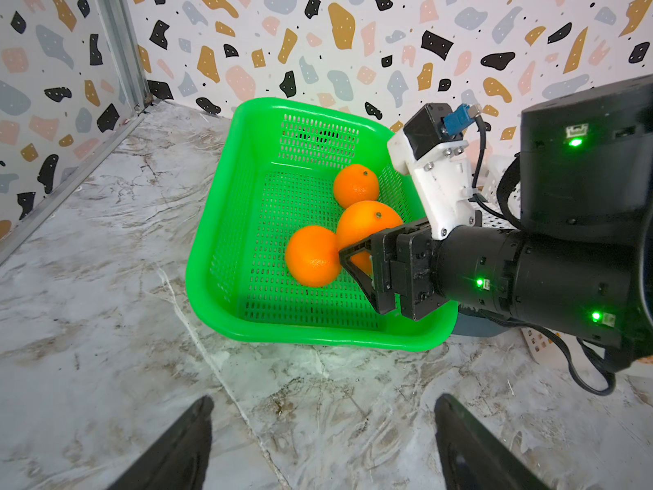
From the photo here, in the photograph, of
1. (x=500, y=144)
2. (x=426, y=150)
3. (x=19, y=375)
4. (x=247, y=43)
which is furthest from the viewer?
(x=500, y=144)

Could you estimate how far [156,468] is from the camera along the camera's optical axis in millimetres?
63

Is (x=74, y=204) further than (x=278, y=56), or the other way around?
(x=278, y=56)

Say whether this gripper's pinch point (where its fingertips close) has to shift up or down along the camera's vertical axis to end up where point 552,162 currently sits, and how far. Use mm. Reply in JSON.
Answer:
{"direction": "up", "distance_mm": 88}

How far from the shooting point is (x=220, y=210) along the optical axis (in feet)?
0.928

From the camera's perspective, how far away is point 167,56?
1.607 ft

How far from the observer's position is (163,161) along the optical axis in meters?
0.437

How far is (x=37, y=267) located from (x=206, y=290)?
0.228 metres

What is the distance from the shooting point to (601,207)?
0.121 metres

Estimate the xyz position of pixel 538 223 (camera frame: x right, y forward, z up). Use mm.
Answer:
(108, 142, 10)

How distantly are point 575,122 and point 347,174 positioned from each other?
317mm

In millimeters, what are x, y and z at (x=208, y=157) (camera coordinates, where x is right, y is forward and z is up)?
(-199, 463, 136)

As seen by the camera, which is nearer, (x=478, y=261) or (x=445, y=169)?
(x=478, y=261)

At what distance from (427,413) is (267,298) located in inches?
8.65

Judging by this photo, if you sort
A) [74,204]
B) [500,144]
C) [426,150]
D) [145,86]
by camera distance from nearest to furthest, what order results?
[426,150], [74,204], [145,86], [500,144]

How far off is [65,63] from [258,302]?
453 mm

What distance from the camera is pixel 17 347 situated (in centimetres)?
25.2

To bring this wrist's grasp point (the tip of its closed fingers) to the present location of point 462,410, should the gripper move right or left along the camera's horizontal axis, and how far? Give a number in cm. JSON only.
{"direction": "right", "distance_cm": 4.2}

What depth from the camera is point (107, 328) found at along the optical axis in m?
0.279

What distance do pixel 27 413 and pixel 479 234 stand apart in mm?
387

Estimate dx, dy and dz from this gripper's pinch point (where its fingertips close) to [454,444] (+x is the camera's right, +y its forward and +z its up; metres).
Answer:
(0.039, -0.015, -0.001)

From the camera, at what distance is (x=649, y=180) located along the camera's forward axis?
0.111 m

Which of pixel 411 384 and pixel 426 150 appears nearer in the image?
pixel 426 150

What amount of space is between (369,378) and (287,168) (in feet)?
1.104

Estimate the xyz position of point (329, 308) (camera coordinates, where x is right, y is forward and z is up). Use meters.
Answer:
(0.004, 0.347, -0.076)

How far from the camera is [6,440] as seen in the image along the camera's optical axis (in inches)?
8.40

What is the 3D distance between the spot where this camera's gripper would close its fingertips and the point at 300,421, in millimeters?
210
